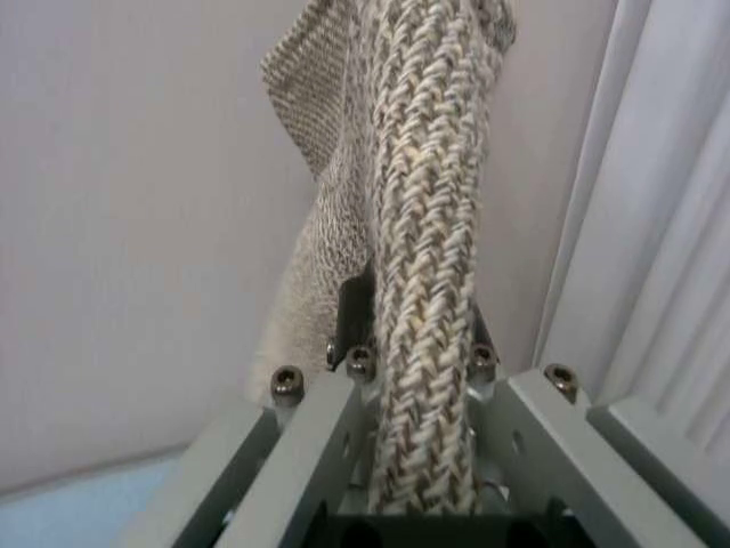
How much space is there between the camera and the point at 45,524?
18.75 inches

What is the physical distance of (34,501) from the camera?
0.478 m

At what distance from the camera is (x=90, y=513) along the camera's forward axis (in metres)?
0.488
